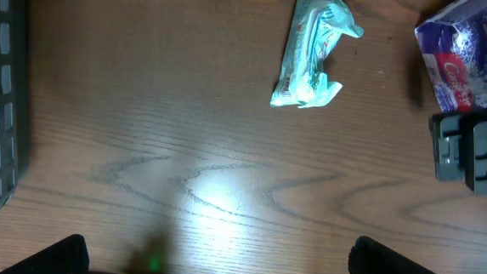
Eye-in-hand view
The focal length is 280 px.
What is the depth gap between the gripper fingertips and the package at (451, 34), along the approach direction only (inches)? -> approx. 8.1 in
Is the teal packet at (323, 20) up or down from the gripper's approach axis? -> up
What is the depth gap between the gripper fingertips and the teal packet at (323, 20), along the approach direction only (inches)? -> approx. 8.0 in
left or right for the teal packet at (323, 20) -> right
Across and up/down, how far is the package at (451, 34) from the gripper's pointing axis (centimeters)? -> right by 21.7 cm / up by 6.0 cm
